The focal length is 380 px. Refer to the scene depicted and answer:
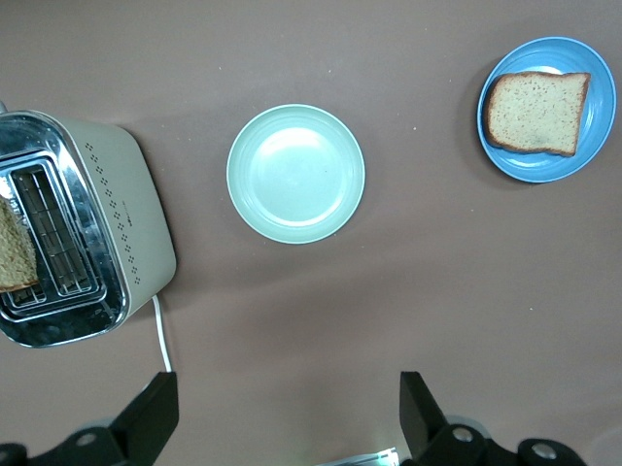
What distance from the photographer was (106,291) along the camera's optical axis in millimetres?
407

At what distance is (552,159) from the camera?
0.558 m

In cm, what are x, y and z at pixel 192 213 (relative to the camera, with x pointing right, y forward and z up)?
(-18.4, 57.2, 3.7)

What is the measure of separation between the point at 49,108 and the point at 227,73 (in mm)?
263

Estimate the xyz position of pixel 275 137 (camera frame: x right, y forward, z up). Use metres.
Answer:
(-0.056, 0.545, 0.145)

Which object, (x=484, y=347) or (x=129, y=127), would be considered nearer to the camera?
(x=129, y=127)

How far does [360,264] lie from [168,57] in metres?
0.411

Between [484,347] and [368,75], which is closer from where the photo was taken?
[368,75]

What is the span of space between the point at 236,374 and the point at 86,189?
38.4cm

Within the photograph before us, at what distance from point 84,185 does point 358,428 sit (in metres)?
0.566

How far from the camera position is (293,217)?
57.0 cm

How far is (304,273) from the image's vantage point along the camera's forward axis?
0.594 m

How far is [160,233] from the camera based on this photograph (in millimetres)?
532

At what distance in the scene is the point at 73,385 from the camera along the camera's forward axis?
2.053 ft

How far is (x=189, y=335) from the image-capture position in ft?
2.008

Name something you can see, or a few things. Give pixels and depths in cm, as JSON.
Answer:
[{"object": "blue plate", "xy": [545, 169], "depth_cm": 55.8}]

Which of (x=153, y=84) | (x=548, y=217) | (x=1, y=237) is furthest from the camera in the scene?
(x=548, y=217)

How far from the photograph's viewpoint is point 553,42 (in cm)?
52.1
